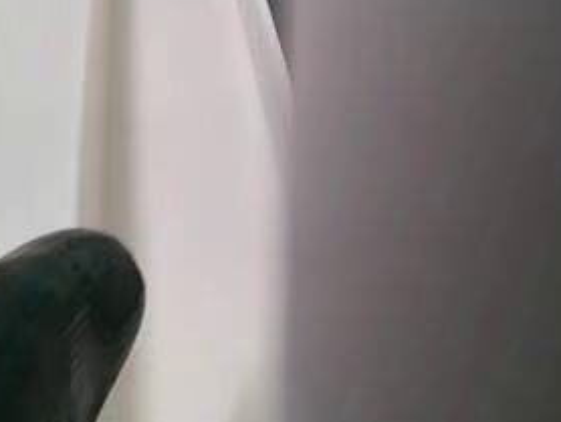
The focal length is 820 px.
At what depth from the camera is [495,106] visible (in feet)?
0.30

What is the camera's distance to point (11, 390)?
0.07 m

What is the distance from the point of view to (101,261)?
0.319 feet

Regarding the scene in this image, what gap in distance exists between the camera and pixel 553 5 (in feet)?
0.29

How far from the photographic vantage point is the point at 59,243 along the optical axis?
0.10 meters

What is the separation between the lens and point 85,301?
0.289 ft

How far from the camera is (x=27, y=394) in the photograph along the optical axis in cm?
7.2

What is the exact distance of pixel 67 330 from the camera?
8.1 cm
